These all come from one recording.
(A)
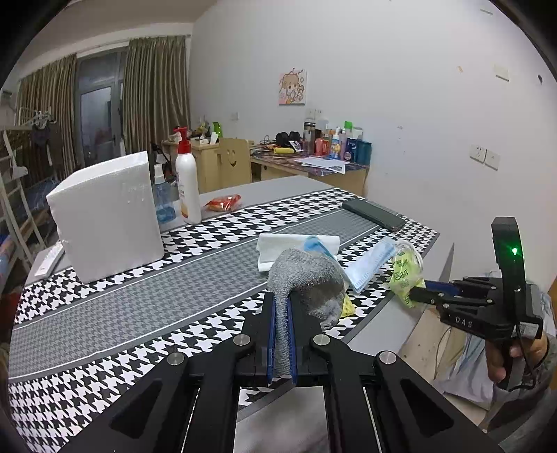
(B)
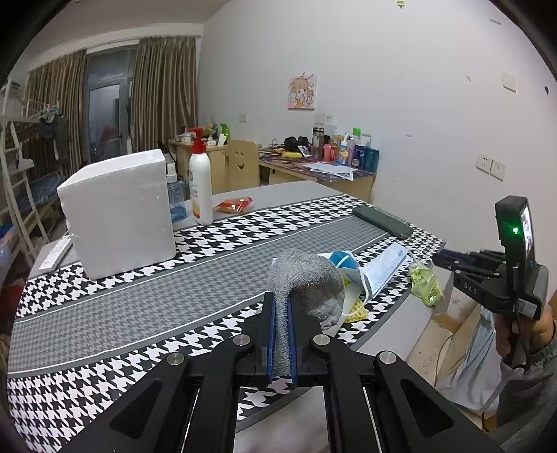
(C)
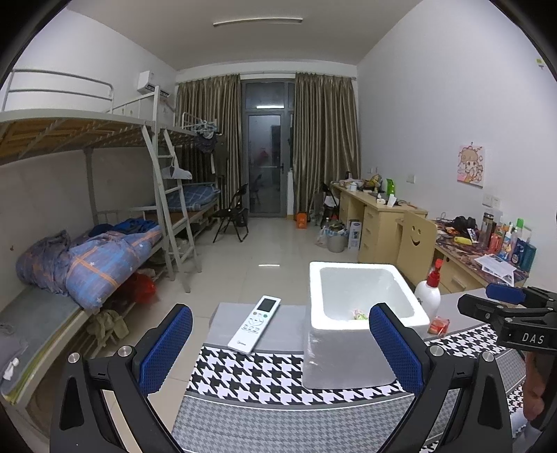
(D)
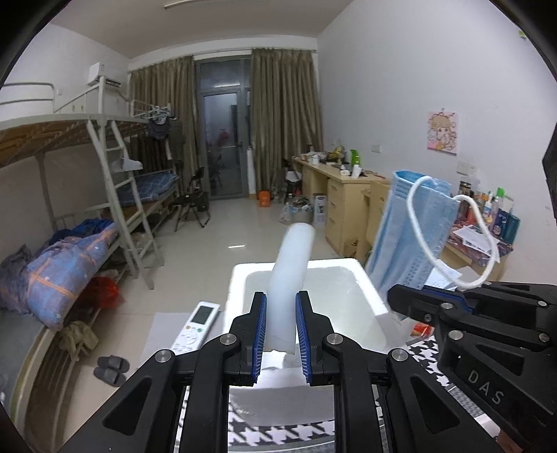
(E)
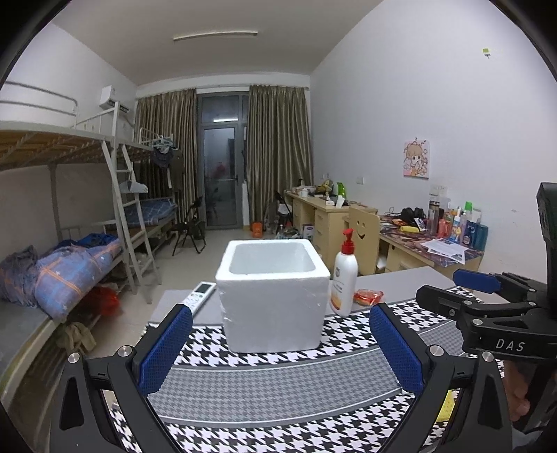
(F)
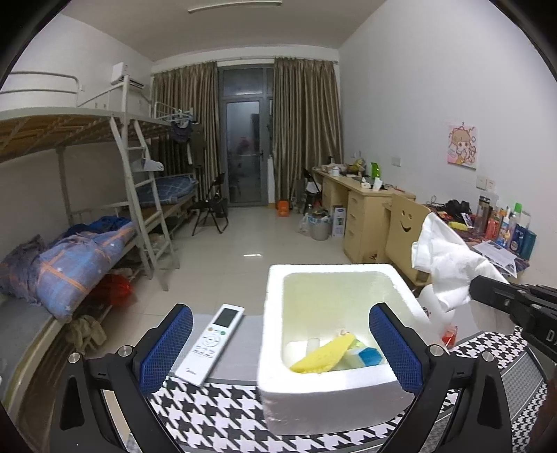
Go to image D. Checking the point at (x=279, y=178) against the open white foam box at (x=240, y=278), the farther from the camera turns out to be the point at (x=279, y=178).
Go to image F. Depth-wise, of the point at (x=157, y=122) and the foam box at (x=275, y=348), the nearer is the foam box at (x=275, y=348).
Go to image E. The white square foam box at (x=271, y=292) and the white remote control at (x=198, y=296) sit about 27.8 centimetres from each other.
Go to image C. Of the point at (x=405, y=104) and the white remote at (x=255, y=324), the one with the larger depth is the point at (x=405, y=104).
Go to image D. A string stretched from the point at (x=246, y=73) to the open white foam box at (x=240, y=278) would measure 395.5 centimetres.
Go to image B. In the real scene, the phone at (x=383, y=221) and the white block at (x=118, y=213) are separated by 54.2 centimetres, point to point.
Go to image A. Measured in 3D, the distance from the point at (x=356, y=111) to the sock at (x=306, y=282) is 137.7 centimetres.
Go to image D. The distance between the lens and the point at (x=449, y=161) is 106.5 centimetres.
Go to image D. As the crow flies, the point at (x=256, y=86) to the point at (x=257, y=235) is 250.4 centimetres.
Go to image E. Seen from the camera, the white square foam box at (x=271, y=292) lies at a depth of 31.7 centimetres.
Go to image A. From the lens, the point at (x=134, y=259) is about 28.5 centimetres away.
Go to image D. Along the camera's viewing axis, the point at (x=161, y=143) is 292.1 centimetres out.
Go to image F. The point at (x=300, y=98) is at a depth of 301.1 centimetres.
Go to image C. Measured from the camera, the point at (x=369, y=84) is 256.5 centimetres away.
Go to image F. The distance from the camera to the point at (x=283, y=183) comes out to 356.0 centimetres.
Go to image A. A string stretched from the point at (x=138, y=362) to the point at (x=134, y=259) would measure 17.7 centimetres.
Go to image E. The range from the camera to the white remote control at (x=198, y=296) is 50.6 centimetres.
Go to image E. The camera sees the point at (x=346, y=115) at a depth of 235.1 centimetres.
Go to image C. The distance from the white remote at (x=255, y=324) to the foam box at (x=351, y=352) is 23.8 centimetres.
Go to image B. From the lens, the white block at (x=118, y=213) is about 23.3 centimetres away.
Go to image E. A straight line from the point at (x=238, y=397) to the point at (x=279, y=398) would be 6.4 centimetres long.
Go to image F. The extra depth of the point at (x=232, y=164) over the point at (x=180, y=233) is 82.4 centimetres.
